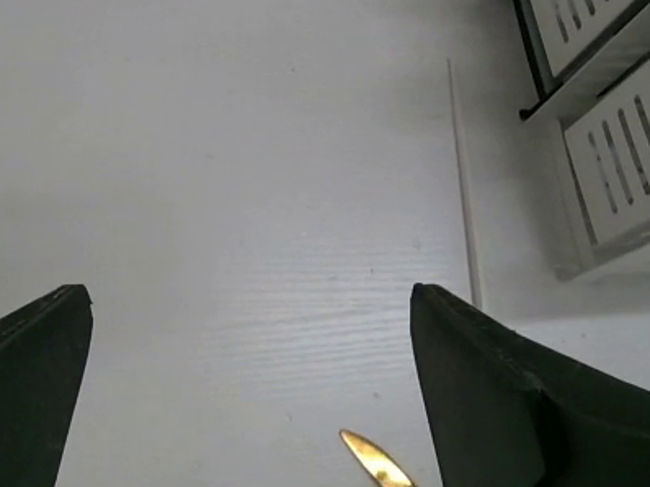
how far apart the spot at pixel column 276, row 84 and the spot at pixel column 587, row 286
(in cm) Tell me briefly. 22.5 cm or so.
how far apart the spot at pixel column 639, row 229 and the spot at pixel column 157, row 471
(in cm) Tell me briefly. 27.7 cm or so.
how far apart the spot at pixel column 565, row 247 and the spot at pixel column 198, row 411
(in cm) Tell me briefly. 24.1 cm or so.
